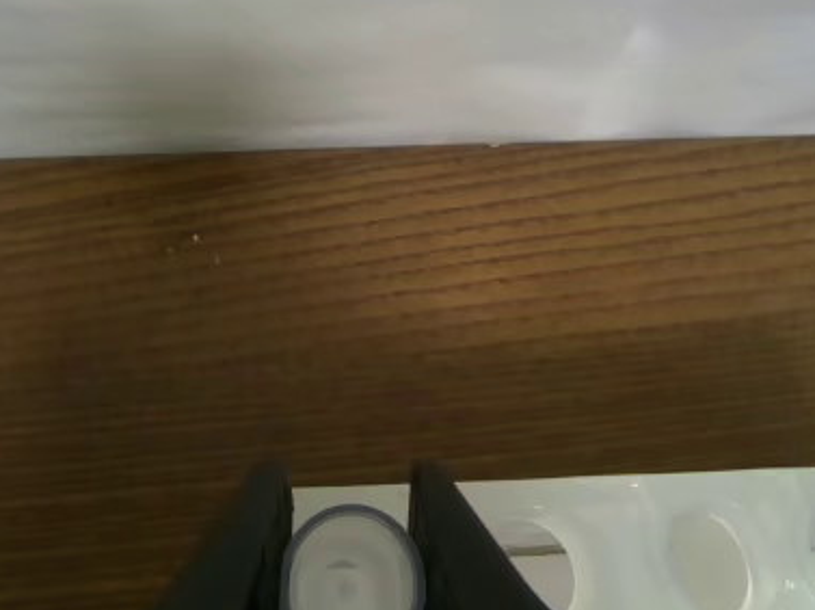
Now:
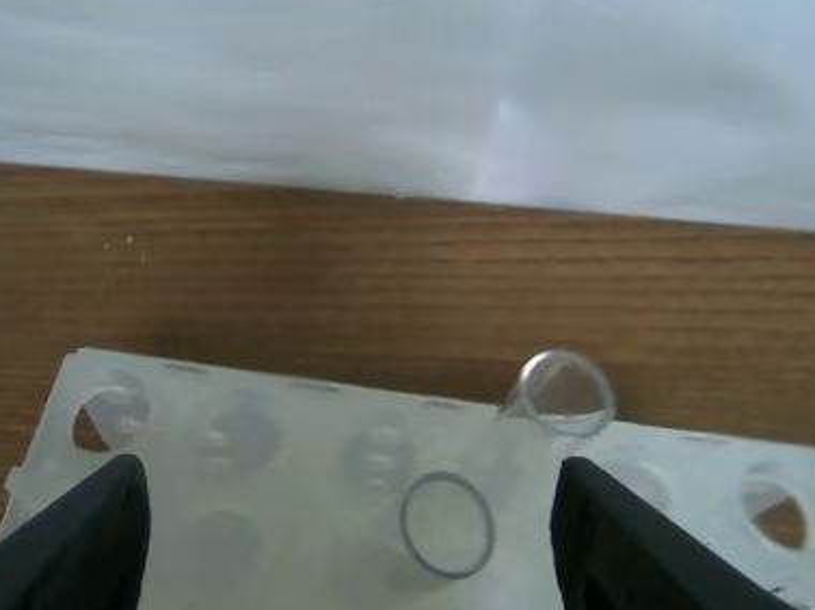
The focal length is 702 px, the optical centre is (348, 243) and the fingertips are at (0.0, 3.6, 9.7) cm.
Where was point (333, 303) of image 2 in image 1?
[452, 284]
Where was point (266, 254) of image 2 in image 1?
[361, 234]
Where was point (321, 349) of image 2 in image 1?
[451, 342]
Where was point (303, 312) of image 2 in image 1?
[420, 300]
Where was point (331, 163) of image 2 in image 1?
[419, 116]
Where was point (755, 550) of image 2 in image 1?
out of view
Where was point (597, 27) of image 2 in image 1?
out of view
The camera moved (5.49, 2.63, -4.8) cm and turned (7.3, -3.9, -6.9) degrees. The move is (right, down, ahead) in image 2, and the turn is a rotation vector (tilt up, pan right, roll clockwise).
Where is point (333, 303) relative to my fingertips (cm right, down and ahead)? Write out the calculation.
Same point in image 1: (452, 284)
Lens distortion: small
Without the rotation = (452, 284) rotated by (-7.3, 3.9, 6.9) degrees = (492, 391)
Shift in x = 492 − 333 = 159 px
Pixels from centre = 492 − 348 = 144 px
Depth = (focal length × move right − pixels from centre × move ahead) ÷ shift = (702 × 5.49 − 144 × (-4.8)) ÷ 159 = (3853.98 − (-691.2)) ÷ 159 = 4545.18 ÷ 159 = 28.6 cm
Right of the camera = (x − centre x) × depth ÷ focal length = (333 − 348) × 28.6 ÷ 702 = -0.6 cm
Down from the camera = (y − centre y) × depth ÷ focal length = (303 − 243) × 28.6 ÷ 702 = 2.4 cm
From the fingertips = (right, down, depth) − fingertips = (-0.6, 2.4, 28.6) − (0.0, 3.6, 9.7) = (-0.6, -1.2, 18.9) cm
If I closed now, would that point be between the fingertips? no
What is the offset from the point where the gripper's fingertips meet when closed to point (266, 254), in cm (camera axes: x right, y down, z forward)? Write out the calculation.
Same point in image 1: (361, 234)
Lens distortion: small
Without the rotation = (361, 234) rotated by (-7.3, 3.9, 6.9) degrees = (405, 328)
Shift in x = 405 − 266 = 139 px
Pixels from centre = 405 − 348 = 57 px
Depth = (focal length × move right − pixels from centre × move ahead) ÷ shift = (702 × 5.49 − 57 × (-4.8)) ÷ 139 = (3853.98 − (-273.6)) ÷ 139 = 4127.58 ÷ 139 = 29.7 cm
Right of the camera = (x − centre x) × depth ÷ focal length = (266 − 348) × 29.7 ÷ 702 = -3.5 cm
Down from the camera = (y − centre y) × depth ÷ focal length = (254 − 243) × 29.7 ÷ 702 = 0.5 cm
From the fingertips = (right, down, depth) − fingertips = (-3.5, 0.5, 29.7) − (0.0, 3.6, 9.7) = (-3.5, -3.1, 20.0) cm
If I closed now, would that point be between the fingertips? no
